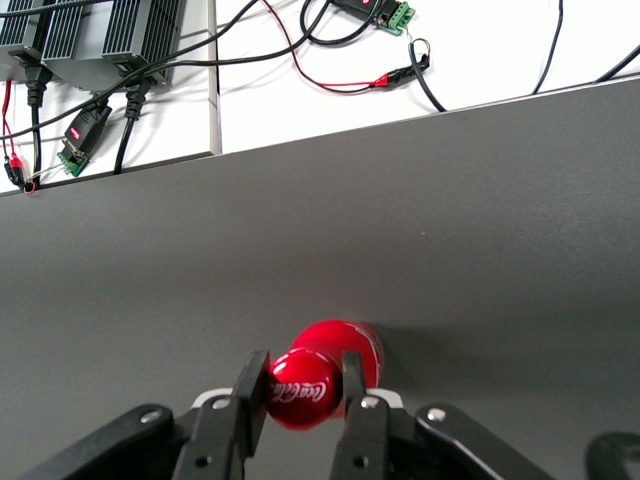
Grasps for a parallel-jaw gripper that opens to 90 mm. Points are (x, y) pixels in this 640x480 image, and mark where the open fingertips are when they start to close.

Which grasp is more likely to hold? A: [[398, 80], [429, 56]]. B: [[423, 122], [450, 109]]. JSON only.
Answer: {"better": "A", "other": "misses"}

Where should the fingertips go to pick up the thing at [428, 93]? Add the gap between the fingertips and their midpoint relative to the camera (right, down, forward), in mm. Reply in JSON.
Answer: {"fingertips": [[405, 86], [431, 74]], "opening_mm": 27, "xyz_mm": [90, -154, 367]}

